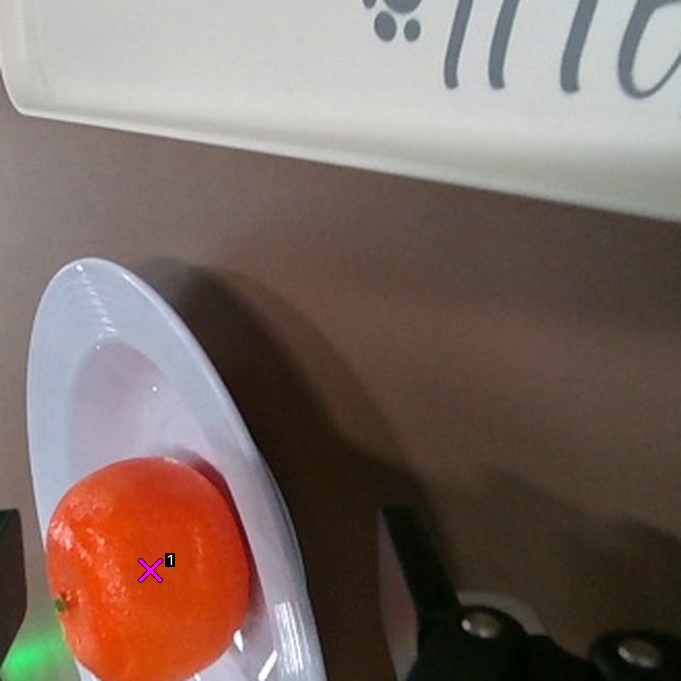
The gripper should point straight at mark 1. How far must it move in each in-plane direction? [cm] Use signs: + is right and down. [-2.0, 4.7]
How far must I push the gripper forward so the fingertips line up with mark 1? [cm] 7.1
